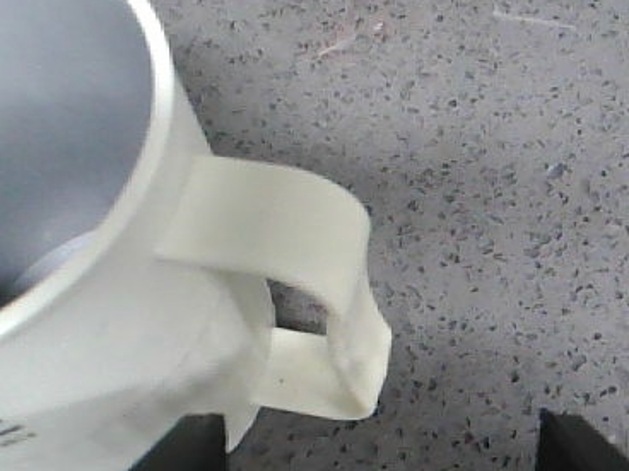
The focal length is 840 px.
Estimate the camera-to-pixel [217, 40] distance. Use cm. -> 25.6 centimetres.
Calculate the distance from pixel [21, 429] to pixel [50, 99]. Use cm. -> 7.3 centimetres.
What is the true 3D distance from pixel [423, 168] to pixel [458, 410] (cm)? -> 6.7 centimetres.
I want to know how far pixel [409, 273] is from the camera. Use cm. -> 20.9 centimetres.
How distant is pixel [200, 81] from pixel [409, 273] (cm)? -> 8.8 centimetres.
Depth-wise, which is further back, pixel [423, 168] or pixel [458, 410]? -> Pixel [423, 168].
